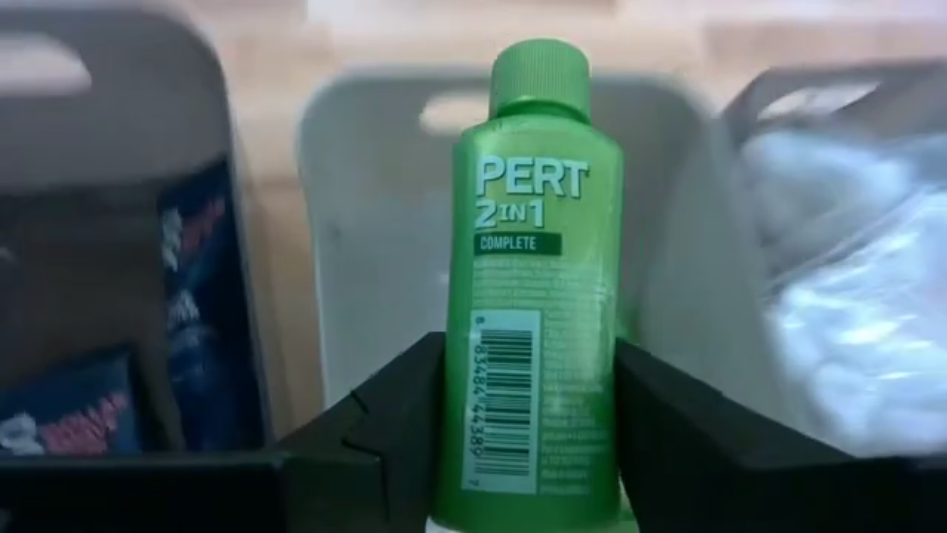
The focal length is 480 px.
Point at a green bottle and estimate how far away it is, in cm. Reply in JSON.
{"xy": [536, 267], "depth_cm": 8.6}
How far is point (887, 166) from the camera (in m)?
0.198
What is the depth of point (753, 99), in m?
0.192
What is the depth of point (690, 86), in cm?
28.3
